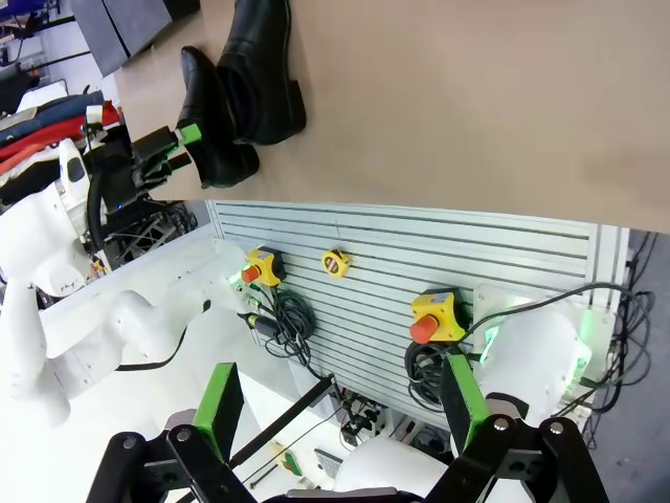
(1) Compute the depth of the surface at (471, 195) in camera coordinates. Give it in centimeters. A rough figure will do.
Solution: 40 cm.
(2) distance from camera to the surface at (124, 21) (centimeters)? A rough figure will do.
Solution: 57 cm.
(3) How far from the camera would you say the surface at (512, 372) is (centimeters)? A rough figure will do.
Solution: 48 cm.
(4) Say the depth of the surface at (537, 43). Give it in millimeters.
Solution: 275 mm.
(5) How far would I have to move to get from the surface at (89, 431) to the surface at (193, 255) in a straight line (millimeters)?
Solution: 1127 mm.
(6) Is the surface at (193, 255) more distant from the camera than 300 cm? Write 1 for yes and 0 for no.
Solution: 0
